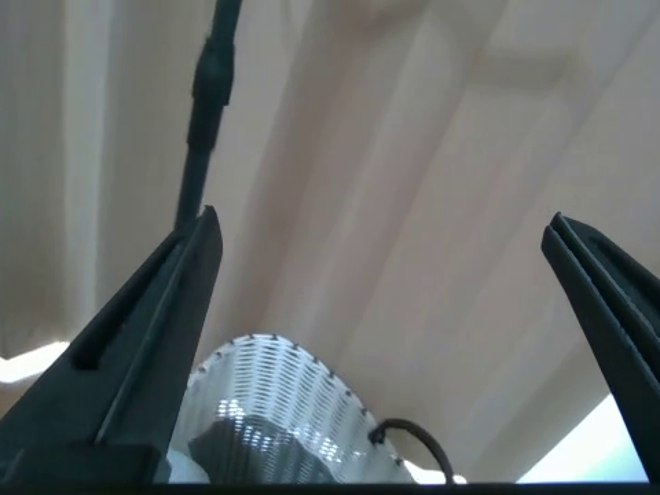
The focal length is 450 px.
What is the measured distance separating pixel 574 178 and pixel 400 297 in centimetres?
35.0

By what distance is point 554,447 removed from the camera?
0.911 m

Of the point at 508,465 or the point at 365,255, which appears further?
the point at 508,465

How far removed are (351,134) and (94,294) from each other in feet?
1.857

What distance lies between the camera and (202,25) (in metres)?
0.559

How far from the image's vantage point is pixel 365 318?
2.793 feet

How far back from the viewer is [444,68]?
1.887ft

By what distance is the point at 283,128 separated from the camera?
0.629 meters

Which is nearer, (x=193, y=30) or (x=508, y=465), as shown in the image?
(x=193, y=30)

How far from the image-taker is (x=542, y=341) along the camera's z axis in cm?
88.6

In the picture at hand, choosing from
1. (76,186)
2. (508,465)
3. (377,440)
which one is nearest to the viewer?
(377,440)

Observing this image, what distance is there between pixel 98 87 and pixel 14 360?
23.22 inches

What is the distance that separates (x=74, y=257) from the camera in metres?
0.791

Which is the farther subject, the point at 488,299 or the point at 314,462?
the point at 488,299

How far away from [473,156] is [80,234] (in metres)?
0.644

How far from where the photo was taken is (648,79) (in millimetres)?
570

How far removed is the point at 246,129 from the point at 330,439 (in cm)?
43.9

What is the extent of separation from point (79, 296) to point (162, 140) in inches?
15.16

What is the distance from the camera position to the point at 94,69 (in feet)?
1.964

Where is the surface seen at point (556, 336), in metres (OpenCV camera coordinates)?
(0.446, 0.175, 0.858)

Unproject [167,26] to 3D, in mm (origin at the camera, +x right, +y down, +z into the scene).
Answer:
(-201, -274, 562)

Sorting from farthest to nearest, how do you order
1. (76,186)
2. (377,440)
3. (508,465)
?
(508,465) → (76,186) → (377,440)

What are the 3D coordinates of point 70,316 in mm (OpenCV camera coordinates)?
(-494, 133, 875)
